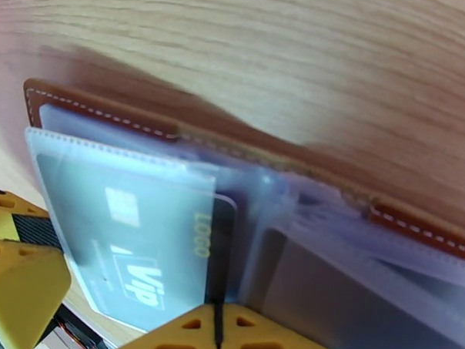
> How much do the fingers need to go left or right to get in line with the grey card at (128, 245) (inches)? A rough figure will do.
1 inch to the left.
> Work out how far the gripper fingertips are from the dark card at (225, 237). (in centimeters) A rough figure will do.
4 centimeters.
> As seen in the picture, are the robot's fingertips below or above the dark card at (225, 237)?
In the picture, the robot's fingertips are below the dark card at (225, 237).
